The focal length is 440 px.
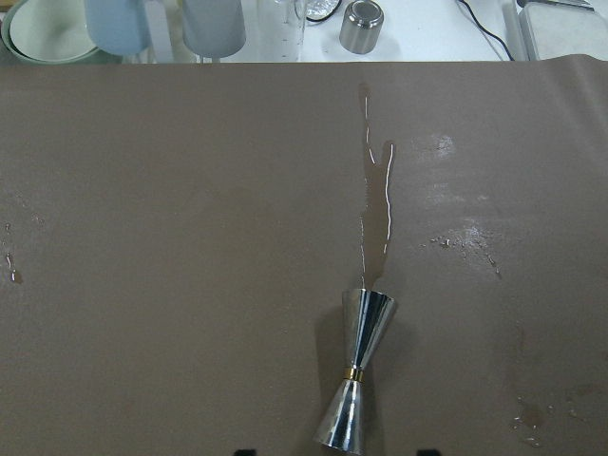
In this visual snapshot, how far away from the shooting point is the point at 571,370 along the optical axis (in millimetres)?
386

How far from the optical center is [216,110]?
1.503 feet

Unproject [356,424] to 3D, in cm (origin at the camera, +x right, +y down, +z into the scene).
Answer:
(3.8, 14.1, 32.2)

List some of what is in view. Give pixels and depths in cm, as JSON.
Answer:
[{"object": "steel jigger", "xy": [354, 374], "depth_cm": 33.9}]

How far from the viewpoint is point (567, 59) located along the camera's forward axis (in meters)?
0.538

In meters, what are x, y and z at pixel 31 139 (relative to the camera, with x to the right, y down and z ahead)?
(-0.261, -0.088, 0.421)

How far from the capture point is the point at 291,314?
379 millimetres

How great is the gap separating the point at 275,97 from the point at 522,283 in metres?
0.310

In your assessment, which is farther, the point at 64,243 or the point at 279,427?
the point at 64,243

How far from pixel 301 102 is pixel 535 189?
26.3 centimetres

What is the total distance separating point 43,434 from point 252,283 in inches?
7.48

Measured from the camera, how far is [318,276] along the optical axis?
1.301 ft

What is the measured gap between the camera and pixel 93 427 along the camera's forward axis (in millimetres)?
327

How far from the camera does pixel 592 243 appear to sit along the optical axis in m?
0.443

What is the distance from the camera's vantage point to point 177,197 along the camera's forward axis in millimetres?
413

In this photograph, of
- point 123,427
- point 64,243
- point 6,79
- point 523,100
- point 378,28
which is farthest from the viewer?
point 378,28

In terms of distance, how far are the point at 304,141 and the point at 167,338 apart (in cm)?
23.2

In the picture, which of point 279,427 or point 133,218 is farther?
point 133,218
